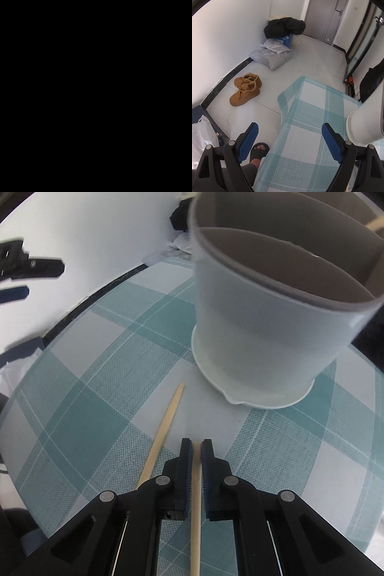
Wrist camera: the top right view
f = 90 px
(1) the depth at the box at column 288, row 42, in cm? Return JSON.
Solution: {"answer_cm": 105.5}
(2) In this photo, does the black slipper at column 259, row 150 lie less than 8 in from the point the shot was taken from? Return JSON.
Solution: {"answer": false}
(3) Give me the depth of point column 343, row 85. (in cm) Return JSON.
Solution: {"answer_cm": 100.1}
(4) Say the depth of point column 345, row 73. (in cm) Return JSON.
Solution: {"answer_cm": 116.4}
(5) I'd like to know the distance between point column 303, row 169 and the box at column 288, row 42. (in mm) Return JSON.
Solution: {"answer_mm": 1259}
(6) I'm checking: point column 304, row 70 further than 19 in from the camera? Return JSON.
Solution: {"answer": true}
